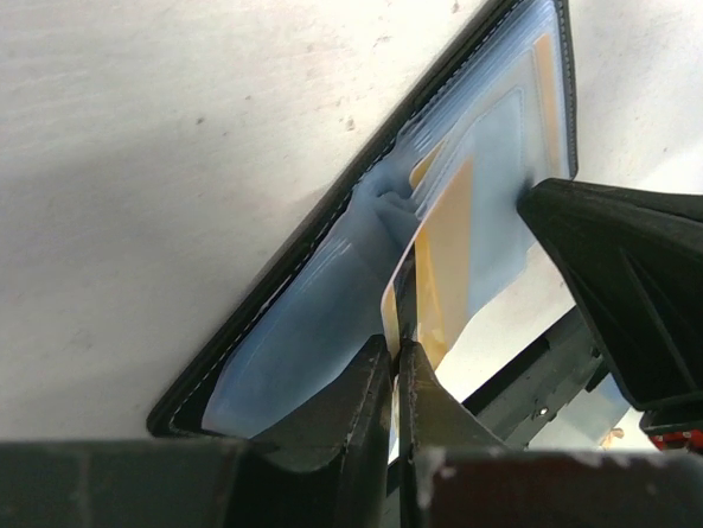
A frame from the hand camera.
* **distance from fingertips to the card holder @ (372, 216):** 3.9 centimetres
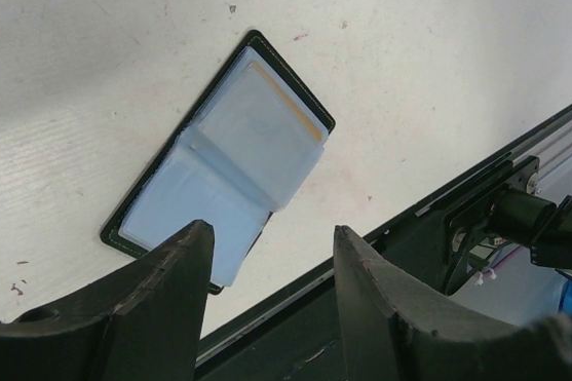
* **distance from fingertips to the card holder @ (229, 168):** 14.5 centimetres
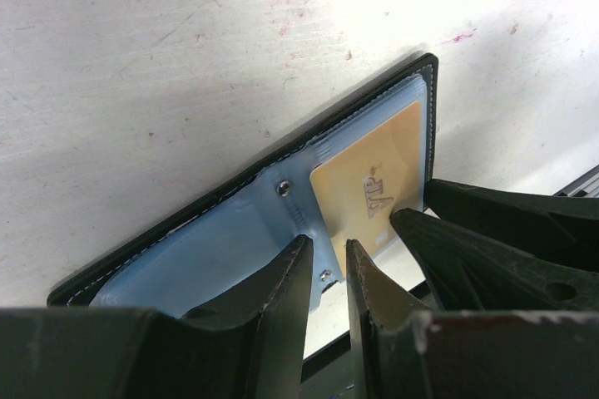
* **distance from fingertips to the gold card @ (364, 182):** 3.2 centimetres
